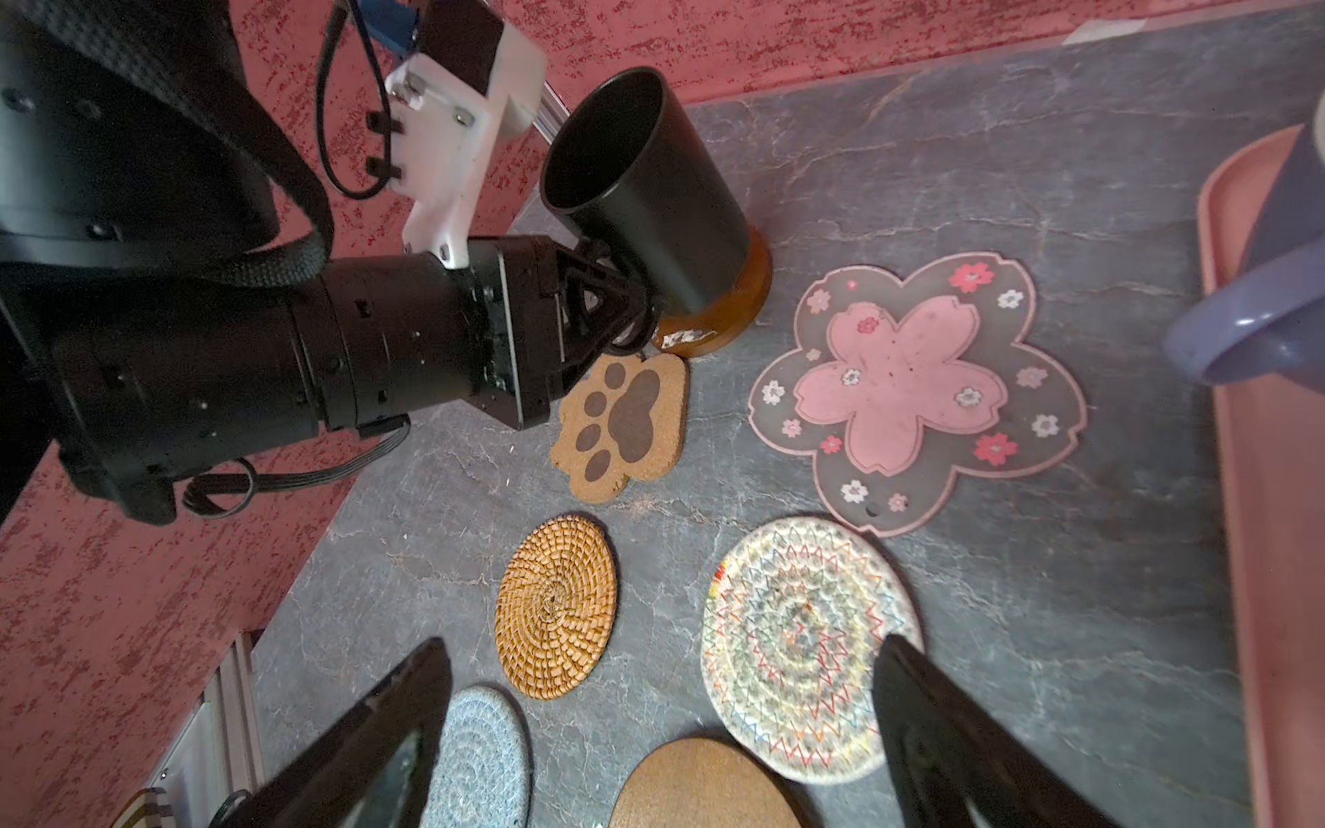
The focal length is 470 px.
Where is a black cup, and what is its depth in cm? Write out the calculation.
Position in the image: (637, 191)
Edges: (587, 239), (711, 160)
Size in the image = √((711 - 587)² + (239 - 160)²) = 147 px
Real size ≈ 7.3 cm
Depth = focal length · real size / size in the image = 470 · 7.3 / 147 = 23.3 cm
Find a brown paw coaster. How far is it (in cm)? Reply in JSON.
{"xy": [623, 412], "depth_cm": 34.6}
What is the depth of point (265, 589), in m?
0.563
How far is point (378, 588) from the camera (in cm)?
43.6
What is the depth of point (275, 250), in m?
0.140
